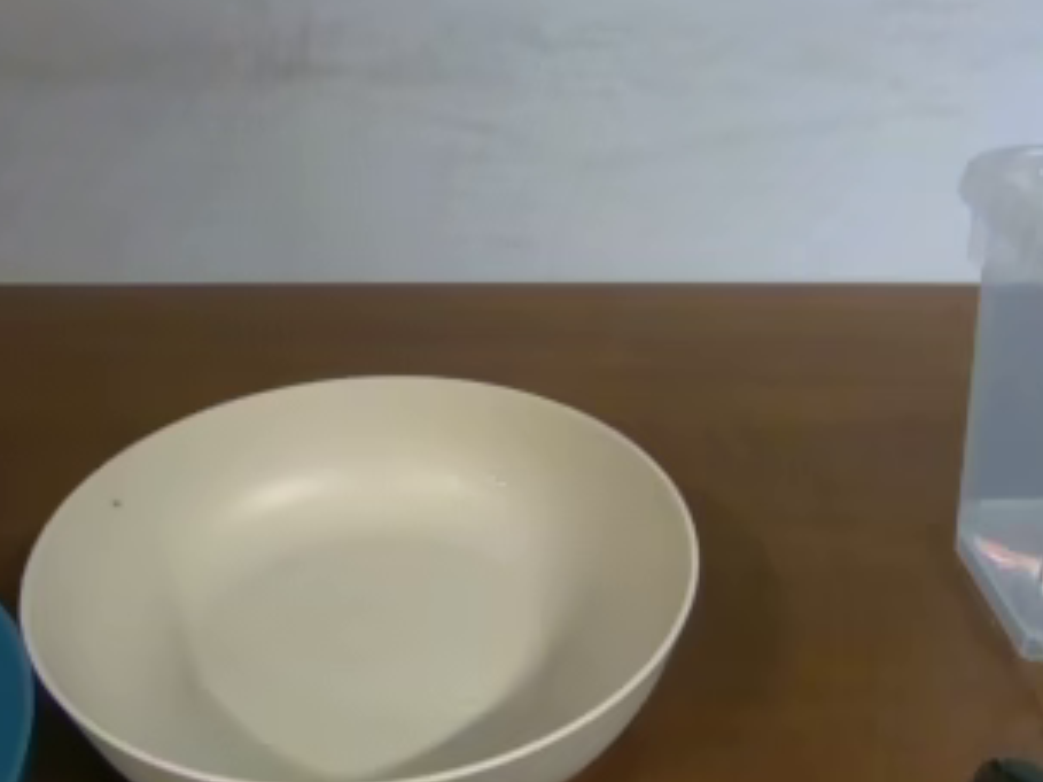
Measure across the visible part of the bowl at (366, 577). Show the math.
Physical size ≈ 19.2 cm
Opposite edges: (22, 622), (698, 565)
Size in the image = √((698 - 22)² + (622 - 565)²) = 678 px
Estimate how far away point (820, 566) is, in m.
0.397
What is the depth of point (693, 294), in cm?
60.4
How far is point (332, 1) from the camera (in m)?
0.564
